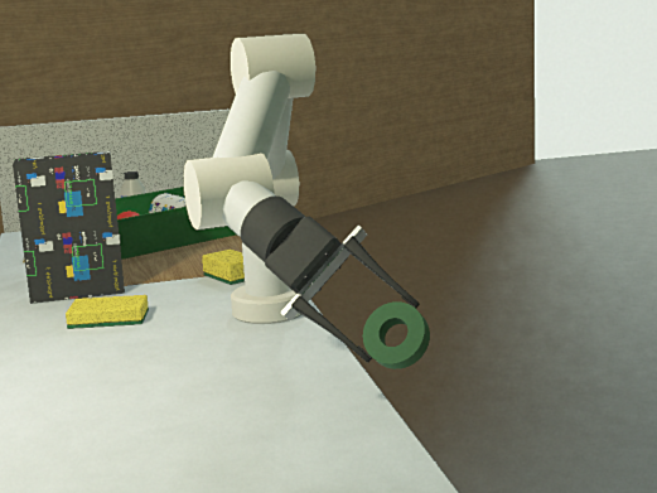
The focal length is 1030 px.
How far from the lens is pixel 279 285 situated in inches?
58.23

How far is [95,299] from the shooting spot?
1.544m

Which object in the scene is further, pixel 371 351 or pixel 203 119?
pixel 203 119

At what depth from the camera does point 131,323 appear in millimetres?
1492

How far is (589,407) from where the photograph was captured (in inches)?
112.17

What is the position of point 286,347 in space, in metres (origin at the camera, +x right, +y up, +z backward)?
(-0.055, -0.134, -1.363)

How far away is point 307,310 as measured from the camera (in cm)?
111.6

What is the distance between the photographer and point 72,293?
5.376 ft

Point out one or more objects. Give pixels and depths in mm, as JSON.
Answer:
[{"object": "box", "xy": [68, 226], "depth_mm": 1614}, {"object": "sponge", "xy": [225, 266], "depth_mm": 1674}]

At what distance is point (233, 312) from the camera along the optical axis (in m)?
1.490

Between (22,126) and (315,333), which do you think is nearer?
(315,333)

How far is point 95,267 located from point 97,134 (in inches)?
30.32

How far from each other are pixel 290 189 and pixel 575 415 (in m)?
1.633

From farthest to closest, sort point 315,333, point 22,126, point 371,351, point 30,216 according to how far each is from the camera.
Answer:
point 22,126, point 30,216, point 315,333, point 371,351

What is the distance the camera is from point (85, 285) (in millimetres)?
1640

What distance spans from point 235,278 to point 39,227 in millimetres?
319

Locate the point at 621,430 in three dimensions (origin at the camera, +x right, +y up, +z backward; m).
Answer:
(0.766, -0.482, -2.695)

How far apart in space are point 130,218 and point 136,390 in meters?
0.689
